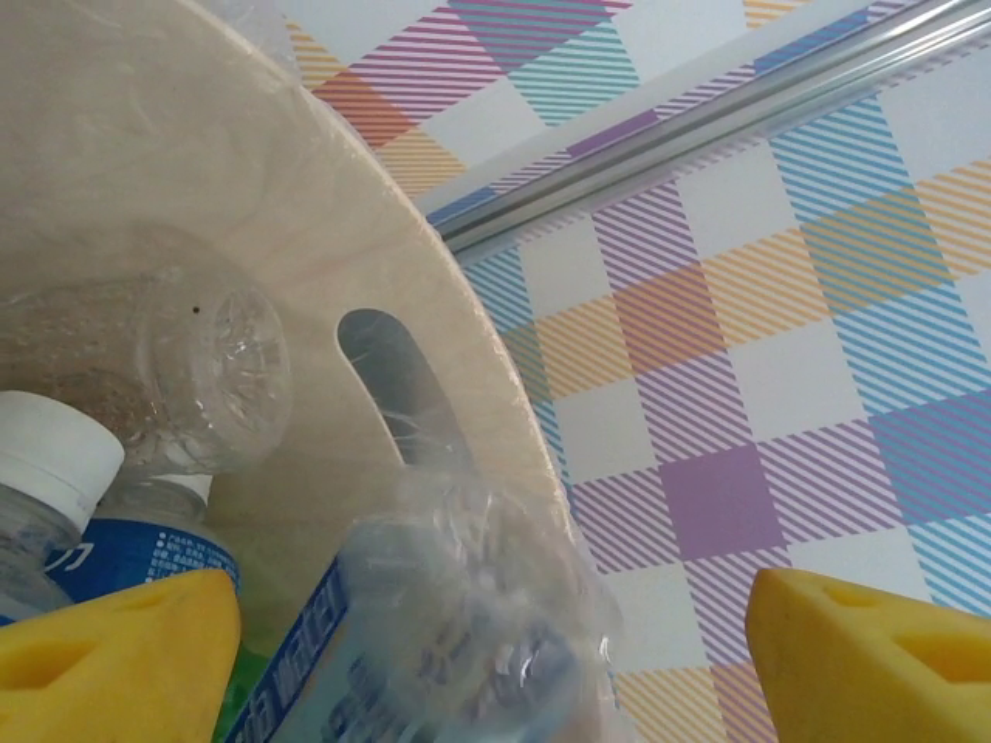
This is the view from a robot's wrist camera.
(1) I'm aiming for the white-capped bottle seen at <59, 457>: left or right from here?
Options: right | left
Solution: left
(2) Operator check: the blue label seen at <118, 556> left or right of TCP?
Options: right | left
Solution: left
